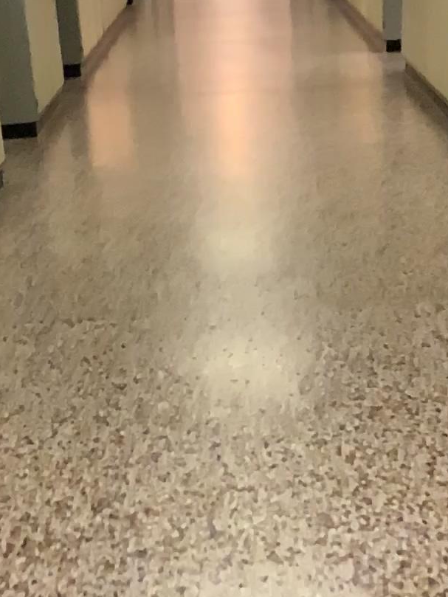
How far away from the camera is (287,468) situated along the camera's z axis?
3.17 meters

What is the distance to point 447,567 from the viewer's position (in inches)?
105

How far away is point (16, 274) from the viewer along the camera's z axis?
4.89 meters

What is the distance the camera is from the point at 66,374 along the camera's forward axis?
3892 millimetres
